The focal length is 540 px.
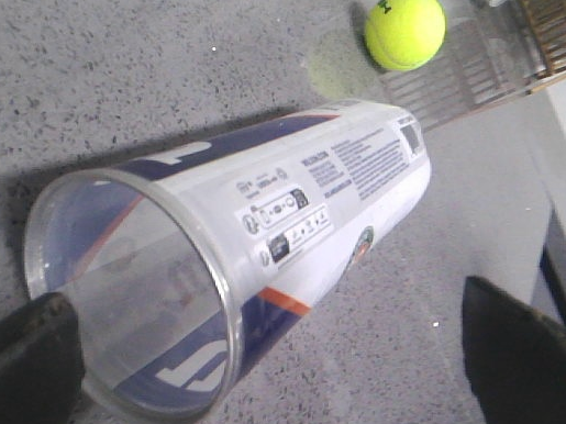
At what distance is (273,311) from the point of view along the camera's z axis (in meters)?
0.148

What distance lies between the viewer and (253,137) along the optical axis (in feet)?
0.616

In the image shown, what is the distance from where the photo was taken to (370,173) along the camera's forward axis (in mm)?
220

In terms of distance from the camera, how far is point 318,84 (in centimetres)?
37.2

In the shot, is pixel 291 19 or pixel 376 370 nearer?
pixel 376 370

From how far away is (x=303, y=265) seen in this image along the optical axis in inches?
6.44

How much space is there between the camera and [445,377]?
39.4 cm

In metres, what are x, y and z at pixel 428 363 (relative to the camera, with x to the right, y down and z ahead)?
(0.100, 0.104, 0.377)

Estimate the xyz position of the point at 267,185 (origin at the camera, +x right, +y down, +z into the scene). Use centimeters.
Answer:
(-0.5, -0.8, 16.3)

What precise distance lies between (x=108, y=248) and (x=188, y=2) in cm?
15.2

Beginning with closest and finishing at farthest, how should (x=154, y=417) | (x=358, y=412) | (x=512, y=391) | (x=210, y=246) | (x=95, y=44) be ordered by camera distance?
1. (x=512, y=391)
2. (x=210, y=246)
3. (x=154, y=417)
4. (x=95, y=44)
5. (x=358, y=412)

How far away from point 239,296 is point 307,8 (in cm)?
31.2

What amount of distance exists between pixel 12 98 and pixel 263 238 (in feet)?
0.340

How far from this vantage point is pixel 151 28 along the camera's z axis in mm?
249

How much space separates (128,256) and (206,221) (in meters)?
0.071

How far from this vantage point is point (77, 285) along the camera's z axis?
0.176 m

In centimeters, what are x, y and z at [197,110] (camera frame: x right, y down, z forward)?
(-4.1, -4.9, 25.8)

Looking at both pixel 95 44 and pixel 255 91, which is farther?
pixel 255 91

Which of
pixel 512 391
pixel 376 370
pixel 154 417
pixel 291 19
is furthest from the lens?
pixel 291 19

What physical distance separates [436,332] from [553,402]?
343 mm

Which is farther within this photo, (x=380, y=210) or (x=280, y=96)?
(x=280, y=96)

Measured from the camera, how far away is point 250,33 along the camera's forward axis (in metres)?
0.319

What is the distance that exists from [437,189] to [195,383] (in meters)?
0.388
